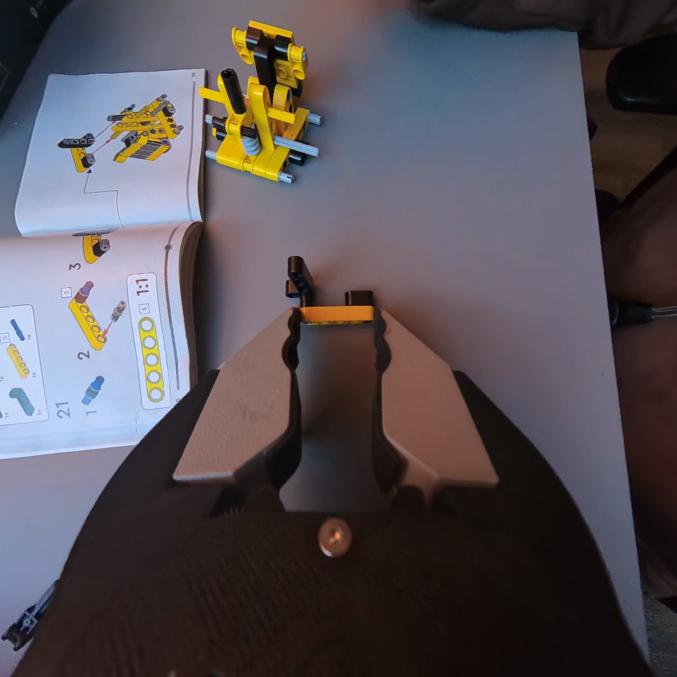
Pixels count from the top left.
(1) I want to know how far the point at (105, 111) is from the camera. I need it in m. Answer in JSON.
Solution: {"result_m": 0.183}
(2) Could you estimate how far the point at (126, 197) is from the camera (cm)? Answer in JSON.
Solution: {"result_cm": 16.4}
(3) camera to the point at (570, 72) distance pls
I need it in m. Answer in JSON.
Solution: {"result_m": 0.201}
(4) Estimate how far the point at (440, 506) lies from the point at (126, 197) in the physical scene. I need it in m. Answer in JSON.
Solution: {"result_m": 0.213}
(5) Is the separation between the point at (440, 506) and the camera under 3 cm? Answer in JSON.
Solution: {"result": false}
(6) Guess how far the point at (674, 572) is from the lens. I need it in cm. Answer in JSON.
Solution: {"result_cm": 21.2}
